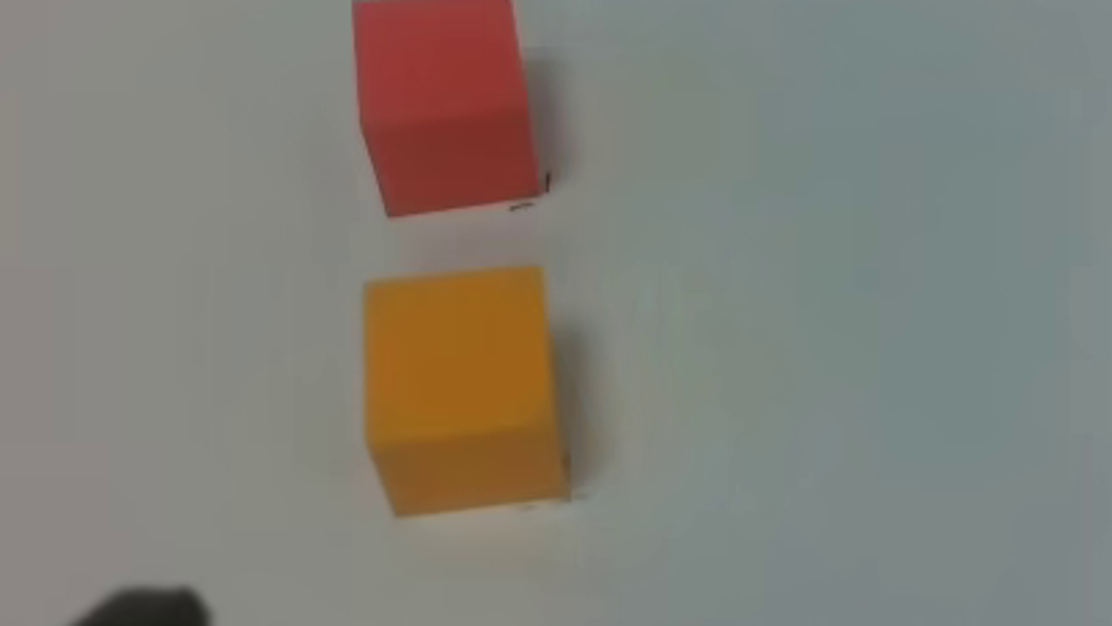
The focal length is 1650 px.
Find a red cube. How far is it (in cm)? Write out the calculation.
Pixel: (437, 56)
Edge pixels: (361, 110), (525, 88)
Apparent size = √((525 - 361)² + (110 - 88)²) = 165 px
True size ≈ 3.9 cm
Depth = focal length · true size / apparent size = 1650 · 3.9 / 165 = 39.0 cm
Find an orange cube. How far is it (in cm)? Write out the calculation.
Pixel: (462, 385)
Edge pixels: (447, 274), (473, 506)
Apparent size = √((473 - 447)² + (506 - 274)²) = 233 px
True size ≈ 5.3 cm
Depth = focal length · true size / apparent size = 1650 · 5.3 / 233 = 37.5 cm
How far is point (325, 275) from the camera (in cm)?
41.8
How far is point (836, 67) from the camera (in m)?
0.45
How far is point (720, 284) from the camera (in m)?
0.41
